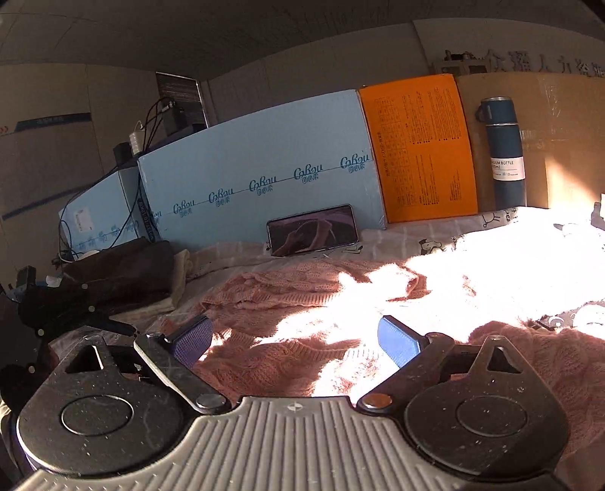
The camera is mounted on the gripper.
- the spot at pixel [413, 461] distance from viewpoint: 3.8 centimeters
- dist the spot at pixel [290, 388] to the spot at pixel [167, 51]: 368.9 centimeters
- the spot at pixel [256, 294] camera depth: 33.2 centimeters
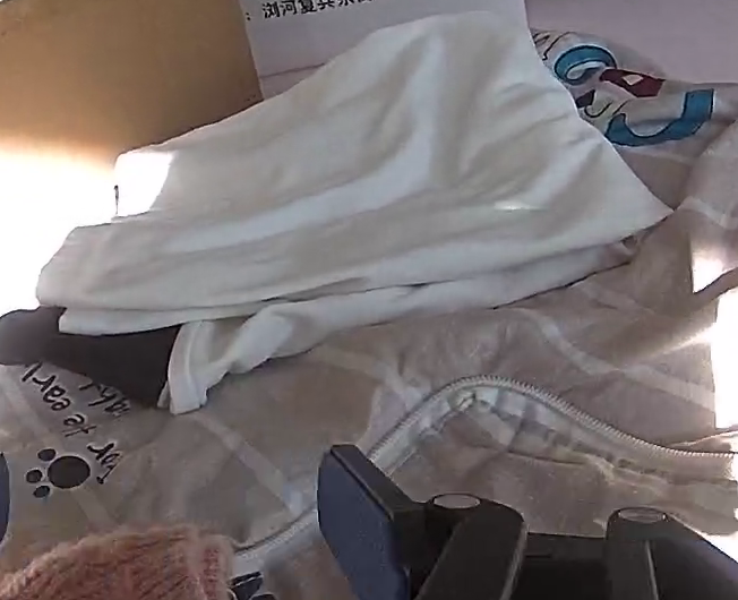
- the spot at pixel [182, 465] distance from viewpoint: 24.1 centimeters
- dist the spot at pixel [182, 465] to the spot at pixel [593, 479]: 11.7 centimeters
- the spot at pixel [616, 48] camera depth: 43.2 centimeters
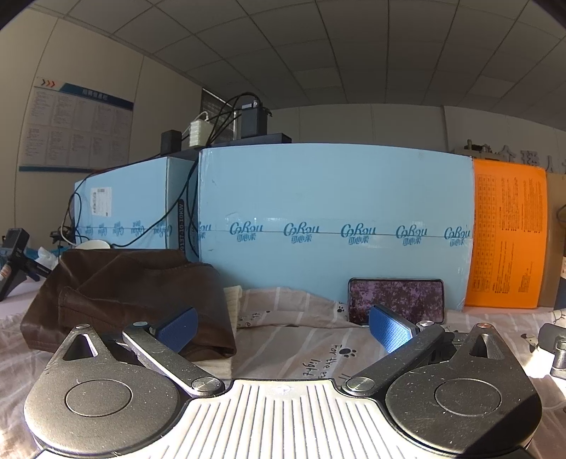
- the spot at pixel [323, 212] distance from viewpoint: 39.2 centimeters
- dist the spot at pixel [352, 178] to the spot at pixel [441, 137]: 399.9 centimeters
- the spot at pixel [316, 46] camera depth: 217.5 centimeters
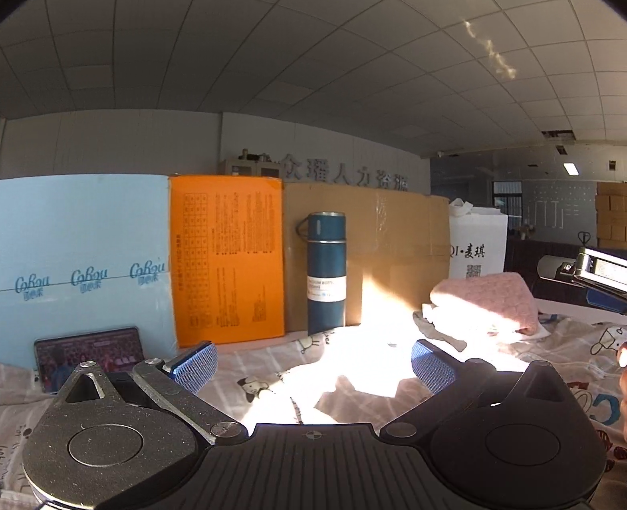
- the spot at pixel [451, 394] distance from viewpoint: 7.4 centimeters
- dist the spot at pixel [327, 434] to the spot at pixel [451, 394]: 4.0 centimeters
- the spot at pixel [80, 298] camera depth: 29.5 centimeters
